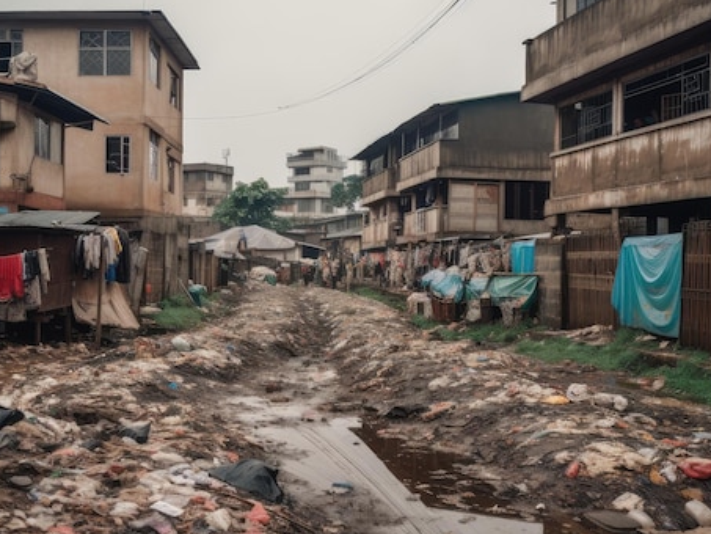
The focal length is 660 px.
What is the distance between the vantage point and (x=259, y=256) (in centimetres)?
5014

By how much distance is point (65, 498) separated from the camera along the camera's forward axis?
5073mm

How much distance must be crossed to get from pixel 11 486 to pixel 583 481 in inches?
205

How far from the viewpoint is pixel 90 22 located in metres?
21.1

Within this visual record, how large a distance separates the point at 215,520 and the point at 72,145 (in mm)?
19303

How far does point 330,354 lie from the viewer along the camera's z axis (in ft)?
55.6

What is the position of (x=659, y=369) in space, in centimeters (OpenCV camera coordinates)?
(469, 159, 1044)

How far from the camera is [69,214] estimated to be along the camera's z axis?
13911mm

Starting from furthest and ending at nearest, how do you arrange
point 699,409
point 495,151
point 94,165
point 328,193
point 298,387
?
point 328,193
point 495,151
point 94,165
point 298,387
point 699,409

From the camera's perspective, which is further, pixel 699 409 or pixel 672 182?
pixel 672 182

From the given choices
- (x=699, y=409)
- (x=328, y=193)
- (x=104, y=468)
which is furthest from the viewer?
(x=328, y=193)

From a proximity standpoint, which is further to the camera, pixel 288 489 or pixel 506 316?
pixel 506 316

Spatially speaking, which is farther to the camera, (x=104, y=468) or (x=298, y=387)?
(x=298, y=387)

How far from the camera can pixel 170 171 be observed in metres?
25.5

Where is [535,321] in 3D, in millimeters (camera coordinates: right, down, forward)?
(4247, 1279, 15790)

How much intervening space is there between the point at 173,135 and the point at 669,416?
21.2 metres

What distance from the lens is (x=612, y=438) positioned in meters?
7.25

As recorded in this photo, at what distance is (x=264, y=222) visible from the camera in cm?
5131

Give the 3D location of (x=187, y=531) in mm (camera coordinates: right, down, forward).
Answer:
(-1271, 2000, 4890)

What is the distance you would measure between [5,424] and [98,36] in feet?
60.1

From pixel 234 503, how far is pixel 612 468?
370 cm

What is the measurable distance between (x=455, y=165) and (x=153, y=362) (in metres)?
18.7

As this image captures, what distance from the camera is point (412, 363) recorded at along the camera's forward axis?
12682mm
